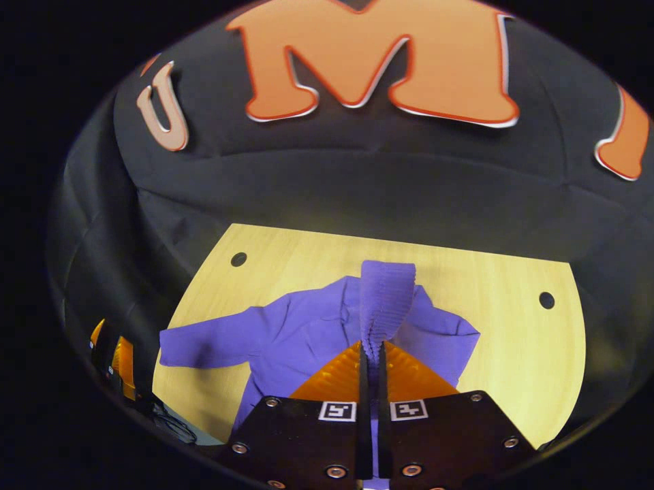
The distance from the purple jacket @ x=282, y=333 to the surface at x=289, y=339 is 0.023 m.
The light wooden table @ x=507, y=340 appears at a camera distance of 0.291 m.
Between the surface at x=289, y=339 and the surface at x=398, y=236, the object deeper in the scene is the surface at x=398, y=236.
